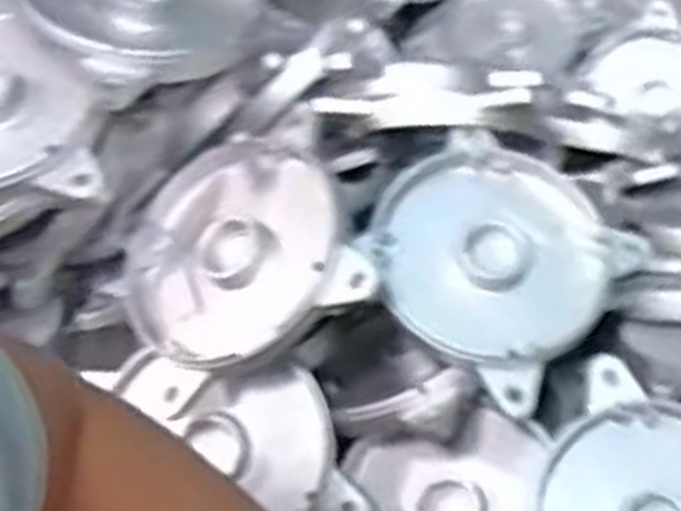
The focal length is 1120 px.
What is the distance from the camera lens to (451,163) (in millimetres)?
681

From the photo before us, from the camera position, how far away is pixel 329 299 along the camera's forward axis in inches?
23.94

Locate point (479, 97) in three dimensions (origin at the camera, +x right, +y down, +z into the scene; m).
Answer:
(0.087, -0.098, 0.694)

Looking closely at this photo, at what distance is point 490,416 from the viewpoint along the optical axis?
2.185 feet

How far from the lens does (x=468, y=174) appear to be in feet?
2.237

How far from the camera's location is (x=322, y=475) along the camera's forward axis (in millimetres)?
651

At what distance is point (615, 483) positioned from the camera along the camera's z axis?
0.618 m

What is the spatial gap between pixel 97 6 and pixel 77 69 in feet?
0.182

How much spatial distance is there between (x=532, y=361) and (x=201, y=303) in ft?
0.634

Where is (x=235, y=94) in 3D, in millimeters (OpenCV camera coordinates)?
(-63, -100, 716)

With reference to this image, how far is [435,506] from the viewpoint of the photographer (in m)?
0.644

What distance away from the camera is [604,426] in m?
0.618

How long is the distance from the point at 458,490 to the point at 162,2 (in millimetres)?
336

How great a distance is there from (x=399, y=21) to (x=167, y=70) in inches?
19.41

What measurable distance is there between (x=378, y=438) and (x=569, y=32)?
0.553 metres

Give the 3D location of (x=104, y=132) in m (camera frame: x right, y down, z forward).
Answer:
(-0.135, -0.072, 0.684)

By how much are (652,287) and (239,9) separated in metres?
0.311

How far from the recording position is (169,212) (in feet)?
2.302
